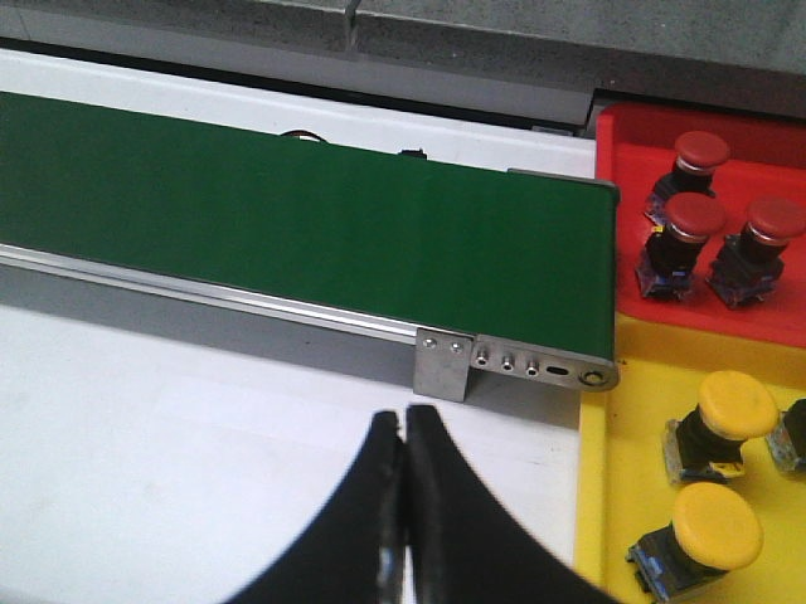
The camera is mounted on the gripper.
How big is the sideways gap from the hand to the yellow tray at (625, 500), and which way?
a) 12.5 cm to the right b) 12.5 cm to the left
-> a
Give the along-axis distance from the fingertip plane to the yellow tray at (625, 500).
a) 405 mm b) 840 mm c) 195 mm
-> c
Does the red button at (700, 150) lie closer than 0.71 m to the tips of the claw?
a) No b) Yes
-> b
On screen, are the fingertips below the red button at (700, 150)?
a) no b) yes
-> b
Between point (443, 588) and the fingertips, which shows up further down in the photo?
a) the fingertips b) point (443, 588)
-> b
